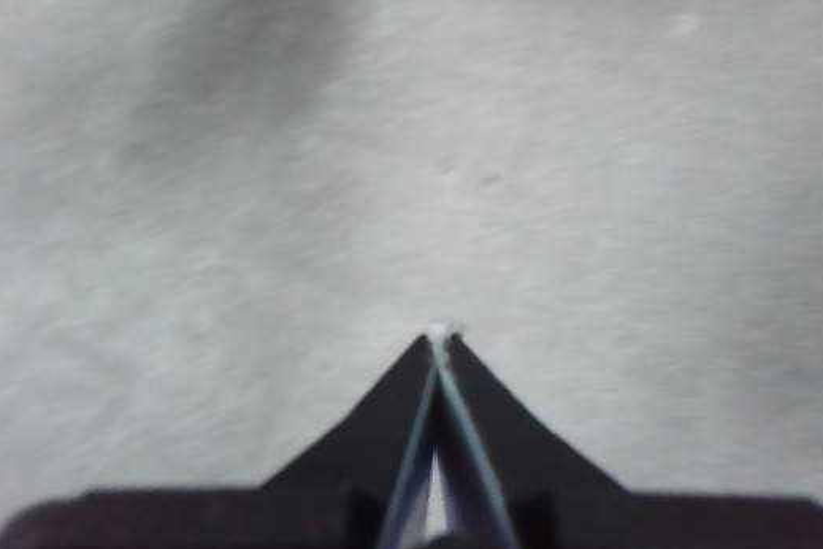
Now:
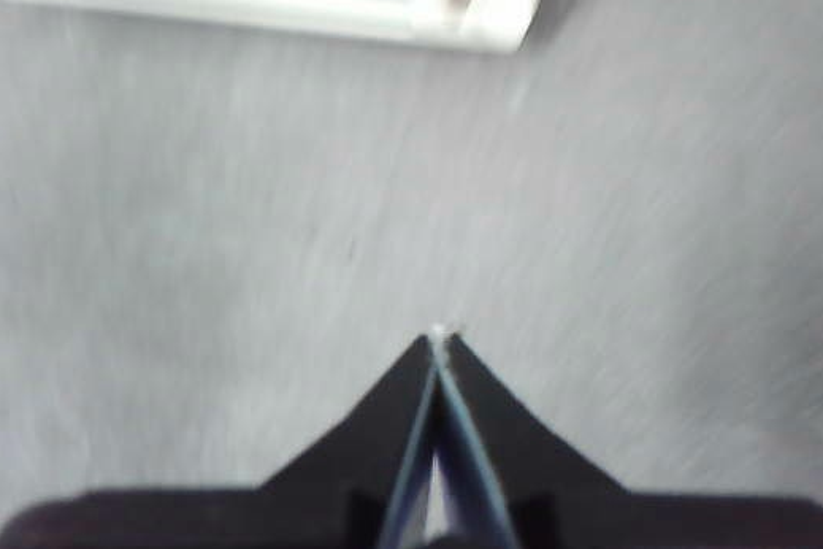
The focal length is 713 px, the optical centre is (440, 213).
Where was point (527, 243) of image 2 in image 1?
[683, 187]
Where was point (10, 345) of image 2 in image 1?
[158, 238]
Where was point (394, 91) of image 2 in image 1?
[549, 8]
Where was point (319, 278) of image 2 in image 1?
[454, 203]
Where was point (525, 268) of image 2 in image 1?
[679, 214]
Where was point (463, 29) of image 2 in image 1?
out of view
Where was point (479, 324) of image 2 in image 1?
[621, 269]
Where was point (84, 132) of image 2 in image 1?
[235, 36]
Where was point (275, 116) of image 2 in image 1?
[421, 30]
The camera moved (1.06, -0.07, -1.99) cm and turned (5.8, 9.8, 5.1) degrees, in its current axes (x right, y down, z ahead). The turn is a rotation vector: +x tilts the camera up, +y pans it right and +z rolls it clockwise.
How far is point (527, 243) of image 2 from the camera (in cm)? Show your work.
Match in image 1: (683, 187)
Lens distortion: small
With the camera's turn undone = (683, 187) rotated by (-5.8, -9.8, -5.1) degrees = (553, 244)
Disparity in x = 553 − 527 = 26 px
Pixels from centre = 553 − 440 = 113 px
Depth = (focal length × move right − pixels from centre × move ahead) ÷ disparity = (713 × 1.06 − 113 × (-1.99)) ÷ 26 = (755.78 − (-224.87)) ÷ 26 = 980.65 ÷ 26 = 37.7 cm
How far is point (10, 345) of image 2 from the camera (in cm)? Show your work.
Match in image 1: (158, 238)
Lens distortion: small
With the camera's turn undone = (158, 238) rotated by (-5.8, -9.8, -5.1) degrees = (8, 350)
Disparity in y = 350 − 345 = 5 px, too small to triangulate
Depth ≈ 39.0 cm
